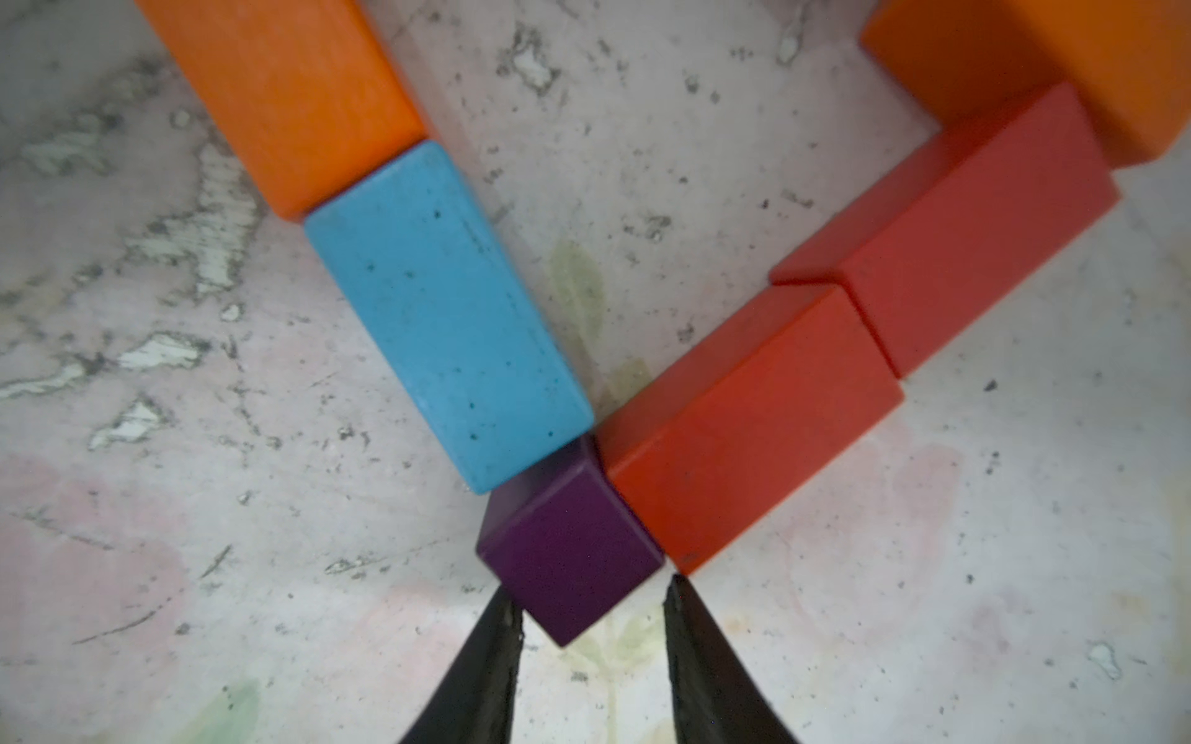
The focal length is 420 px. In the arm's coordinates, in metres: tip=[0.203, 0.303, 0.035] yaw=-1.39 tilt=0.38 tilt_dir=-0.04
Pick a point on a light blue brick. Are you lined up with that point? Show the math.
Light blue brick: at (444, 308)
Spot straight below the gripper: (592, 604)
Offset right in the image ≈ -0.028 m
Offset up in the image ≈ 0.062 m
Image right, in the arm's axes = (cos(yaw), sin(yaw)) = (cos(-1.39), sin(-1.39)) = (0.180, -0.984)
Image up, in the arm's axes = (-sin(yaw), cos(yaw)) = (0.984, 0.180)
Move = offset right × image right + offset up × image up = -0.028 × (0.180, -0.984) + 0.062 × (0.984, 0.180) = (0.056, 0.039) m
Target = tip + move = (0.203, 0.303) + (0.056, 0.039) = (0.259, 0.342) m
Distance to move = √(0.056² + 0.039²) = 0.068 m
Lined up (within 0.02 m)? 0.068 ≥ 0.02, so no
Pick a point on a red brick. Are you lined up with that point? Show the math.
Red brick: at (753, 420)
Spot straight below the gripper: (592, 604)
Offset right in the image ≈ 0.032 m
Offset up in the image ≈ 0.042 m
Image right, in the arm's axes = (cos(yaw), sin(yaw)) = (cos(-1.39), sin(-1.39)) = (0.180, -0.984)
Image up, in the arm's axes = (-sin(yaw), cos(yaw)) = (0.984, 0.180)
Move = offset right × image right + offset up × image up = 0.032 × (0.180, -0.984) + 0.042 × (0.984, 0.180) = (0.047, -0.024) m
Target = tip + move = (0.203, 0.303) + (0.047, -0.024) = (0.250, 0.279) m
Distance to move = √(0.047² + (-0.024)²) = 0.053 m
Lined up (within 0.02 m)? 0.053 ≥ 0.02, so no
